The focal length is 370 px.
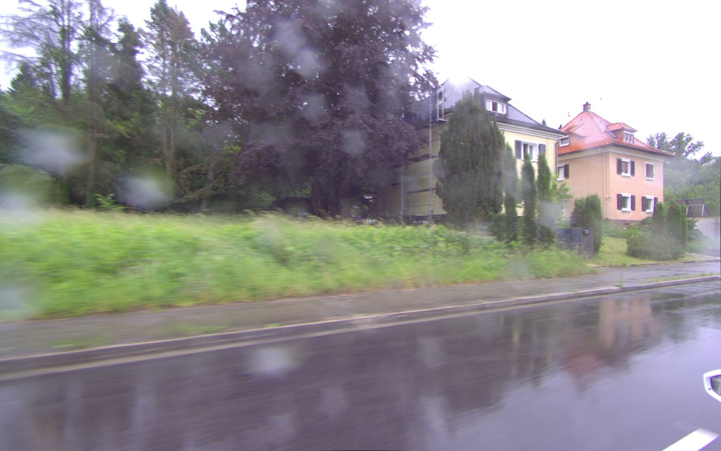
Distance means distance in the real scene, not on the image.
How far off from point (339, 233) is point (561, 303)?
6139mm

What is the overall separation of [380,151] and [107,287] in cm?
1618

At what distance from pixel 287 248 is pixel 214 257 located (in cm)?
218

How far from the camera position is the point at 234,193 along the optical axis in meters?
44.6

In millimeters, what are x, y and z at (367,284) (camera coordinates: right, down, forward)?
(89, 1171, 8053)

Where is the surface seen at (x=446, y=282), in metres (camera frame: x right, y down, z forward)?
(2.06, 1.29, 9.17)

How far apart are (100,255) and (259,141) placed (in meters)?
15.7

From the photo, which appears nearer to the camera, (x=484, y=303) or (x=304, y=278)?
(x=484, y=303)

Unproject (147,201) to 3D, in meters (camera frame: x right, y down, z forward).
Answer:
(-22.65, -2.71, 38.84)

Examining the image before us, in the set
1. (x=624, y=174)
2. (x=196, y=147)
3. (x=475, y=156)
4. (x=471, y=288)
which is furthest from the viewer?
(x=196, y=147)

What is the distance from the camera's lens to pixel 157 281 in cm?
652

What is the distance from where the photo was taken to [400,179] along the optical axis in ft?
84.4

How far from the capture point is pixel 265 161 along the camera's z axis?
20.3 metres

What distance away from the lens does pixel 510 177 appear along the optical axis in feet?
50.6

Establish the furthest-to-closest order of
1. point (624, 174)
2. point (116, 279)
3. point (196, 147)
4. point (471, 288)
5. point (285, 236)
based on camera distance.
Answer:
1. point (196, 147)
2. point (624, 174)
3. point (285, 236)
4. point (471, 288)
5. point (116, 279)

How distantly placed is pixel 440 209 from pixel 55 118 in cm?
3377

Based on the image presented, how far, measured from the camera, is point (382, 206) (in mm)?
30148

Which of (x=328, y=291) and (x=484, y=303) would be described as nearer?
(x=484, y=303)

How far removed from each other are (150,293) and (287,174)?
15.5 metres

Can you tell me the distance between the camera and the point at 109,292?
613 centimetres

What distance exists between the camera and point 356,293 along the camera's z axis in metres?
7.88

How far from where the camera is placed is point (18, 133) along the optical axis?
31.5 m
